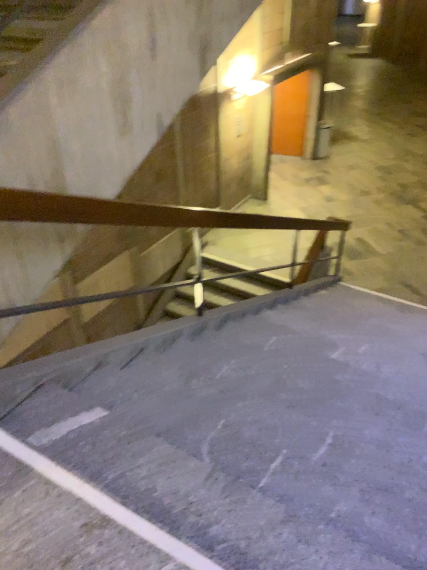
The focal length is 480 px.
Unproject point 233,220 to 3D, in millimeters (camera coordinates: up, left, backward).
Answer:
(391, -140, -3188)

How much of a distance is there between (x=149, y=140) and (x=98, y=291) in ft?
2.88

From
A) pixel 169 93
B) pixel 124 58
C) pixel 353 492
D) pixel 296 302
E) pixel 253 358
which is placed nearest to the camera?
pixel 353 492

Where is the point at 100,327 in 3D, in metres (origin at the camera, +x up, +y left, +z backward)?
(-0.26, 0.60, -2.55)

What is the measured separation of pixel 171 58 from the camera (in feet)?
8.45

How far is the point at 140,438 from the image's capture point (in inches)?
73.9

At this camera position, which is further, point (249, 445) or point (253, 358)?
point (253, 358)

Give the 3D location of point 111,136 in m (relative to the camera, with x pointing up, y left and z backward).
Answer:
(0.71, 0.50, -2.35)

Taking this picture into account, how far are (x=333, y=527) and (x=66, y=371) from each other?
4.25ft

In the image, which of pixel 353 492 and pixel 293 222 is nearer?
pixel 353 492

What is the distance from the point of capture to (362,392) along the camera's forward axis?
2854mm

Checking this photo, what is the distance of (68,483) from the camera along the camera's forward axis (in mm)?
1505

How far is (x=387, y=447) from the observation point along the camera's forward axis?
223 cm

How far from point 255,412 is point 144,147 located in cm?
151

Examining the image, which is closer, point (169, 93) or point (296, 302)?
point (169, 93)

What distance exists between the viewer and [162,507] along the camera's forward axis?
1592 mm

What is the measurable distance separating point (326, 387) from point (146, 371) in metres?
1.07

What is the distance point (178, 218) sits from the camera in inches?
109

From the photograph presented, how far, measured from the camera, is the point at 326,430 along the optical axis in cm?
228

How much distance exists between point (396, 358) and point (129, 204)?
2.43m

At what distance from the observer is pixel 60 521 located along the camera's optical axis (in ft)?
4.62

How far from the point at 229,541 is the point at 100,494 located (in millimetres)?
431

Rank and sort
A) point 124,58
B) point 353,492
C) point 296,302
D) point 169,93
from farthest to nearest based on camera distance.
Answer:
point 296,302, point 169,93, point 124,58, point 353,492
